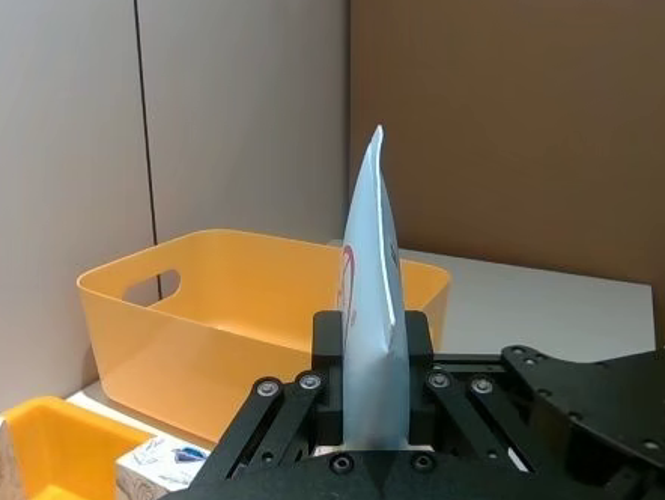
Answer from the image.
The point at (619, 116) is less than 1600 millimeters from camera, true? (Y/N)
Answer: Y.
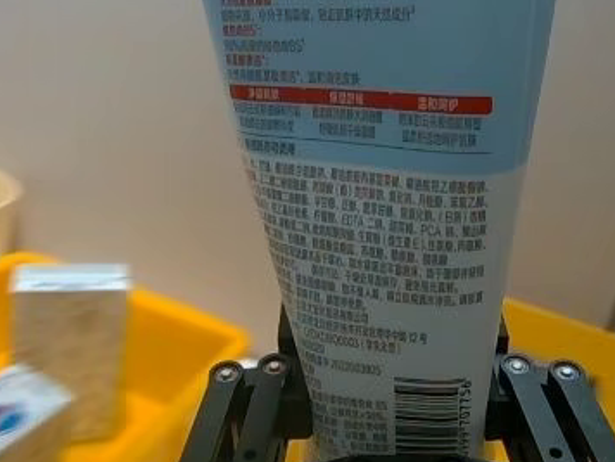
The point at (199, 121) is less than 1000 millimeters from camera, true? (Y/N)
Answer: Y.
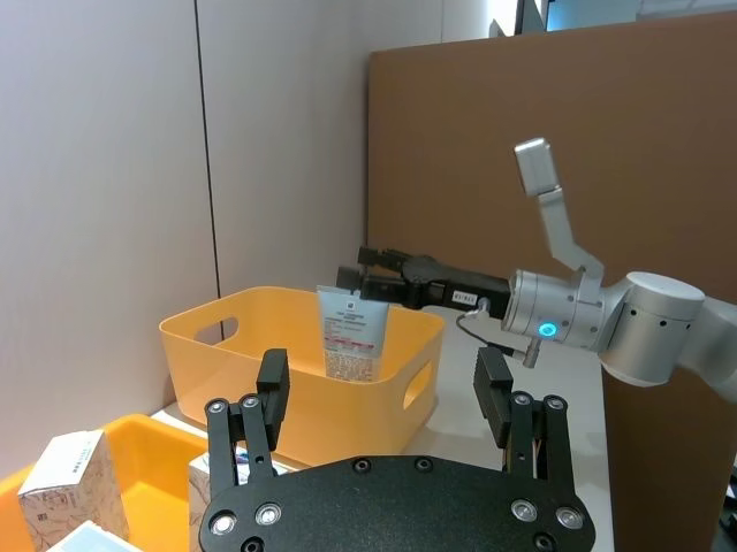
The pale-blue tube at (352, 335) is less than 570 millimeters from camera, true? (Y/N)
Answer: Y.
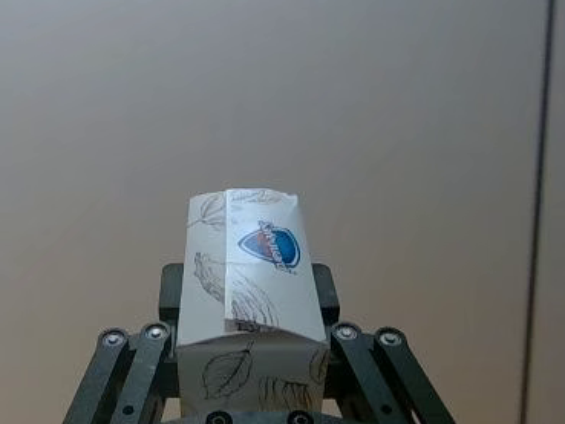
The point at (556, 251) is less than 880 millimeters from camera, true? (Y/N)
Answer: Y.
